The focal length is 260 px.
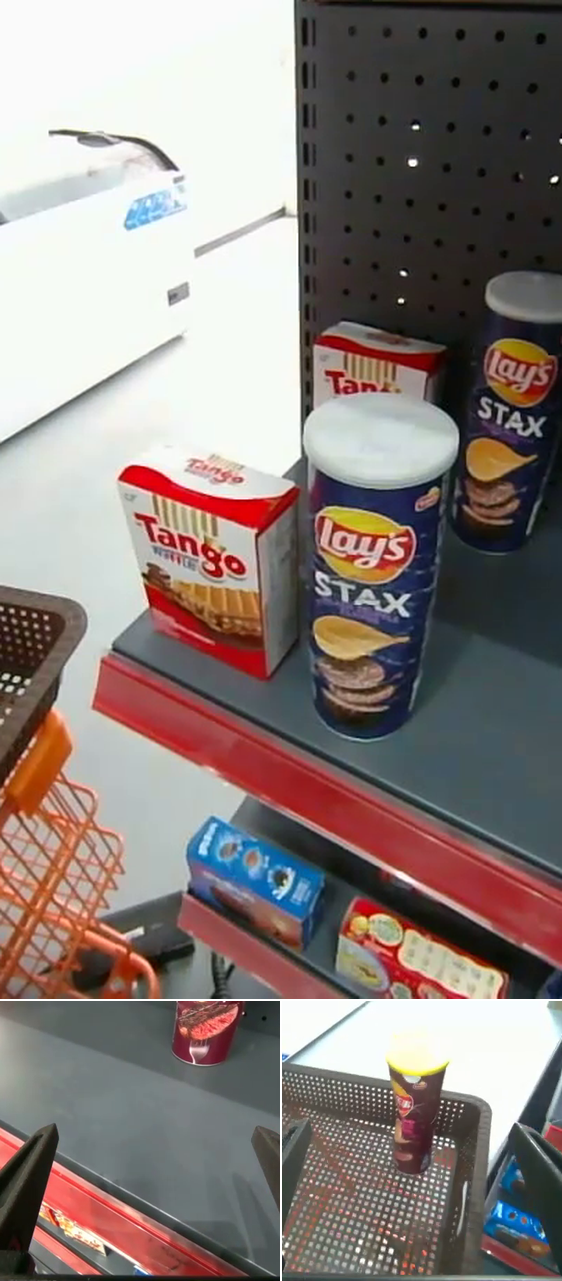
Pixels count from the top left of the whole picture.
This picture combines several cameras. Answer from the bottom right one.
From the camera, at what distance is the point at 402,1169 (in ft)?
1.30

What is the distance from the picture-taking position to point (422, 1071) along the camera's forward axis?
24.9 cm

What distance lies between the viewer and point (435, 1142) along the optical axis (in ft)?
1.49

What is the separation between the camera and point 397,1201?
385mm

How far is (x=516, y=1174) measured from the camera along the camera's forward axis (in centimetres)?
67.6

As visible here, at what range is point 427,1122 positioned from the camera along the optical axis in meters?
0.31

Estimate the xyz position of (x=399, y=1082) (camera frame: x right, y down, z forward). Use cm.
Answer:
(-2.3, -6.0, 26.2)

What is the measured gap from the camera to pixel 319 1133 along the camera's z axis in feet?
1.48

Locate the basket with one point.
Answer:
[336,1079]

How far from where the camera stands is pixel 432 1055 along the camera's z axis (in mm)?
263
